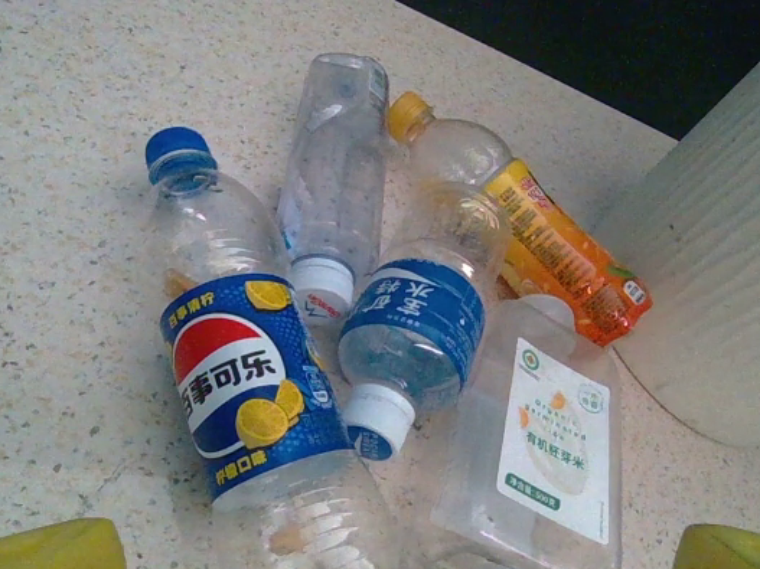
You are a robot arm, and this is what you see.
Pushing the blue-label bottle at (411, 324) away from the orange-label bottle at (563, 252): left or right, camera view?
left
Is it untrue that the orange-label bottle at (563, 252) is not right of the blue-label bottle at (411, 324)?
yes
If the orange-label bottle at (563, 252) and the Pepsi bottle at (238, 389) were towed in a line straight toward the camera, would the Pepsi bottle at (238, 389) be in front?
yes
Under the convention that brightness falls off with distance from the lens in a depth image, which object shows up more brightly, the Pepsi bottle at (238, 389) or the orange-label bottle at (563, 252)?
the Pepsi bottle
